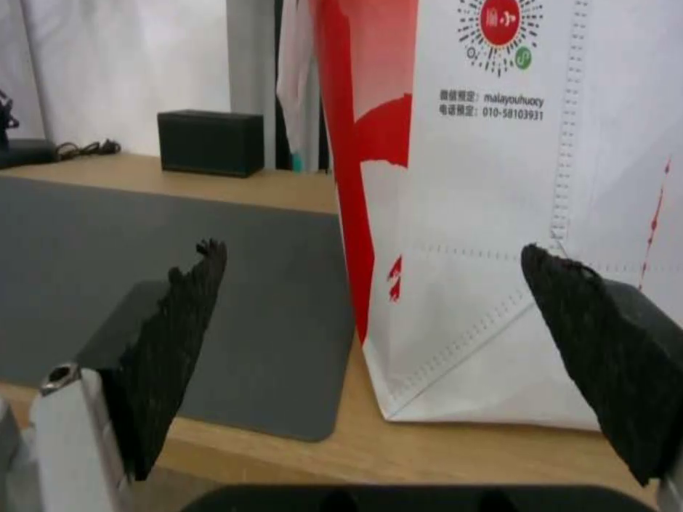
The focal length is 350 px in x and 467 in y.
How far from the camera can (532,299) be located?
0.712 ft

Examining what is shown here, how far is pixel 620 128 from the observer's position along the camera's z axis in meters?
0.19

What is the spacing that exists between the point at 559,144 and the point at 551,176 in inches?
0.54

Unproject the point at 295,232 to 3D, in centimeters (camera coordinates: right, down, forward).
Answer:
(-6.9, -2.7, 53.4)

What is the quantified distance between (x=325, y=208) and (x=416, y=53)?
0.45 meters

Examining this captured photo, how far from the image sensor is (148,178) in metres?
0.75

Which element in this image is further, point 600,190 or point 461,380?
point 461,380

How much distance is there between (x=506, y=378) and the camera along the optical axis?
0.23 metres

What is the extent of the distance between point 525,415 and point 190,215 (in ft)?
1.70

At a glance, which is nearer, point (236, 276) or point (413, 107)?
point (413, 107)

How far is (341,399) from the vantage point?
10.62 inches

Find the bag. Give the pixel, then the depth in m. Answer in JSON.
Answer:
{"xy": [517, 211], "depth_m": 0.205}

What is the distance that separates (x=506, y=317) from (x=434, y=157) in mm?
89

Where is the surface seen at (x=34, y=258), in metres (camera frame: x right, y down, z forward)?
(-0.381, 0.002, 0.439)

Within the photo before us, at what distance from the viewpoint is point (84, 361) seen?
2.81 inches

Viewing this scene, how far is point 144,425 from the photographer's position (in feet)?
0.25

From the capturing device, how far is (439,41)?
0.19 m

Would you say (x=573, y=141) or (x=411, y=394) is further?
(x=411, y=394)
